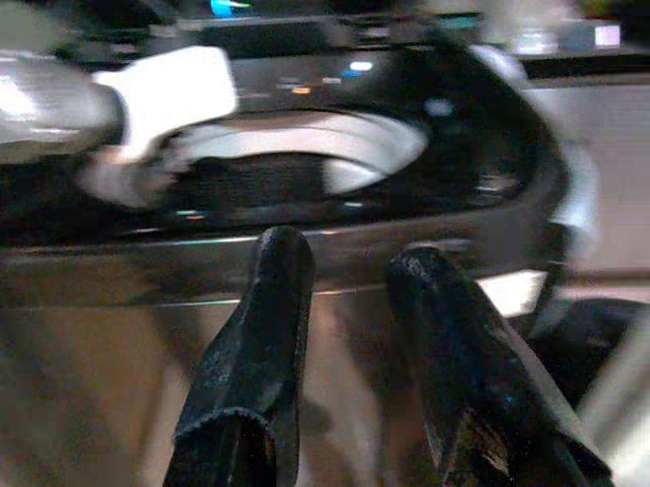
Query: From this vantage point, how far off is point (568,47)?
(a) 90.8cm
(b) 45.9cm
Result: (a) 90.8cm
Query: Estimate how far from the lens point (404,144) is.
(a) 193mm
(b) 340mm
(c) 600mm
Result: (c) 600mm
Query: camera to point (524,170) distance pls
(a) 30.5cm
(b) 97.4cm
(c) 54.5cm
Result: (a) 30.5cm
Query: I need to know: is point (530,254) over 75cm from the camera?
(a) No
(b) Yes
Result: (a) No
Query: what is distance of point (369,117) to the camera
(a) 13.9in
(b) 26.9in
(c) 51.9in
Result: (b) 26.9in
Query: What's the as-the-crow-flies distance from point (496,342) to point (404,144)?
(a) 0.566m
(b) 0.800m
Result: (a) 0.566m
